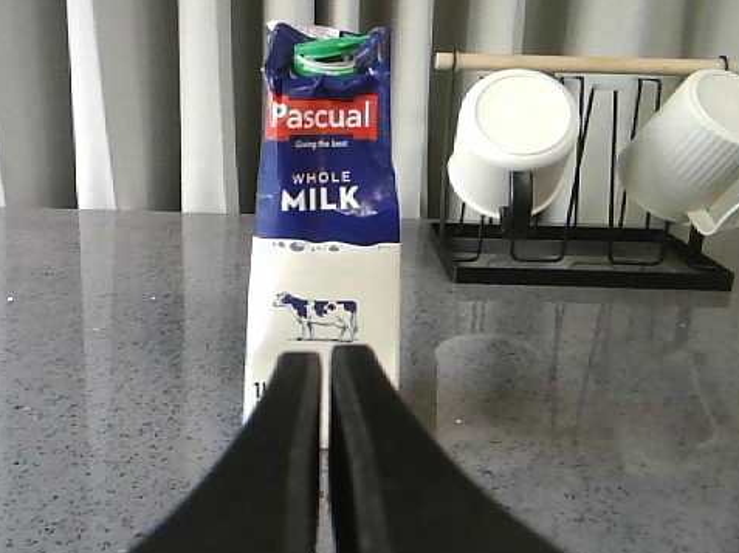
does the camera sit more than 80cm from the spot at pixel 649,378 no
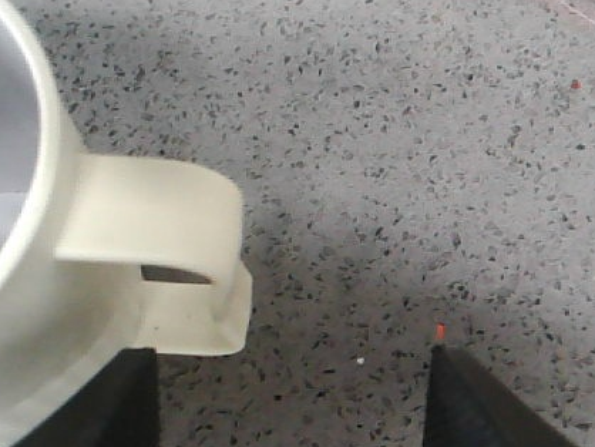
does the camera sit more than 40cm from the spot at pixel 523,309 no
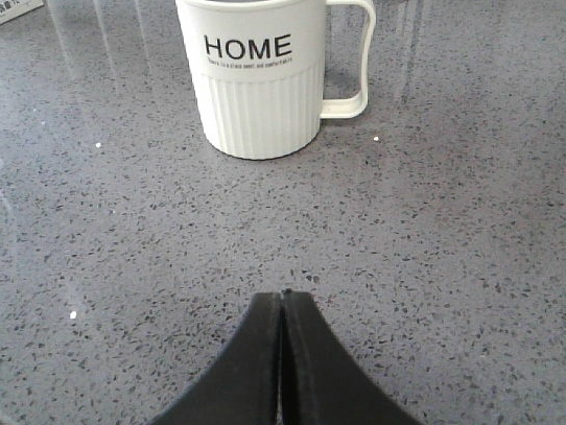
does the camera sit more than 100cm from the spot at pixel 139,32 no
